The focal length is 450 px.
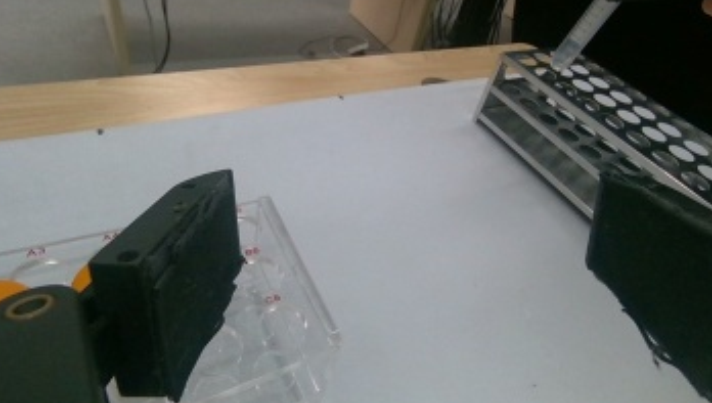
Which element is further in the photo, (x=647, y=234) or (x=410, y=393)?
(x=410, y=393)

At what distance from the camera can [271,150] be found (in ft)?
1.12

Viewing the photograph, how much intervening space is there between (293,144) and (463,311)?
181 mm

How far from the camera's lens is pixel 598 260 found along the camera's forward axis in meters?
0.09

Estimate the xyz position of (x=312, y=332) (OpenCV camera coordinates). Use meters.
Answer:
(-0.016, 0.048, 0.164)

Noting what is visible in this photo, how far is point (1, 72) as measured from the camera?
4.740 ft

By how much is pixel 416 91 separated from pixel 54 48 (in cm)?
168.5

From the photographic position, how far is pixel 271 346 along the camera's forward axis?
0.16 meters

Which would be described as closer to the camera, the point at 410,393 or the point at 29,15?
the point at 410,393

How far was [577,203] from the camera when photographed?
13.84 inches

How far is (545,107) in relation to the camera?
37.7cm

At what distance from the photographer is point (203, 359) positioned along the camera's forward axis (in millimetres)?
151

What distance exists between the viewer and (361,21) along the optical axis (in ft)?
7.53

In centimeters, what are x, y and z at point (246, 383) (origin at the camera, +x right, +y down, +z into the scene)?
(-3.6, 6.0, 14.9)

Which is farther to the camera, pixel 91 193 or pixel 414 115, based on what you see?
pixel 414 115

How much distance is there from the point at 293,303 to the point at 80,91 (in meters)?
0.33

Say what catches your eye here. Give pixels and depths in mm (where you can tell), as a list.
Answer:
- rack (653, 138): 324 mm
- clear well plate (275, 324)
- tube (582, 29): 326 mm

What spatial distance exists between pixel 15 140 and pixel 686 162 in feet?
1.59
